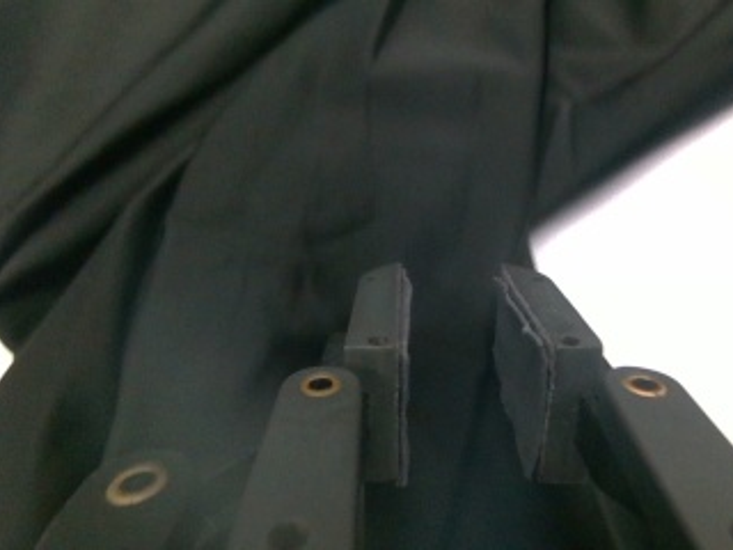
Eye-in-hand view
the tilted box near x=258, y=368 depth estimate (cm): Tilted box not found.
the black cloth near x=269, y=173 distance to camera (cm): 13.6
